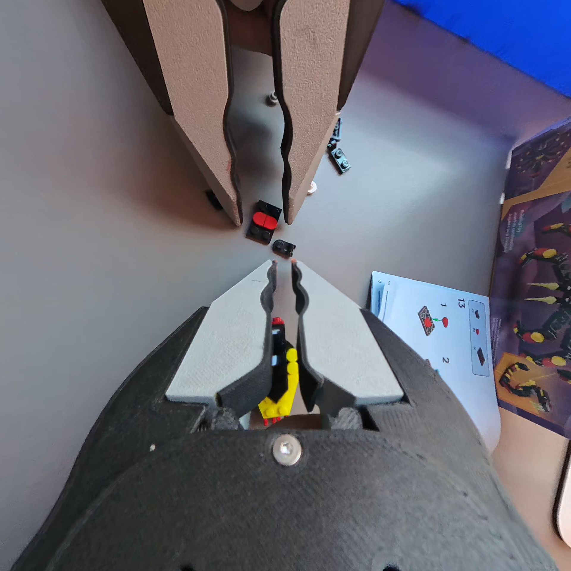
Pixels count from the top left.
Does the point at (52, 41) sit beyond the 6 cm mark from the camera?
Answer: yes
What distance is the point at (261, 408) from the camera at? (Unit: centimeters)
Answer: Somewhere near 14.5 cm.
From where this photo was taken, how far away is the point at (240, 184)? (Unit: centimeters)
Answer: 15.5 cm.
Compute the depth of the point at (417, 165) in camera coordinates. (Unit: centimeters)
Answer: Depth: 18.0 cm.
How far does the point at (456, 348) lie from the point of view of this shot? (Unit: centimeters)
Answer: Its depth is about 17.0 cm.
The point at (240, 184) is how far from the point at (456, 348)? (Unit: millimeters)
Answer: ~187 mm
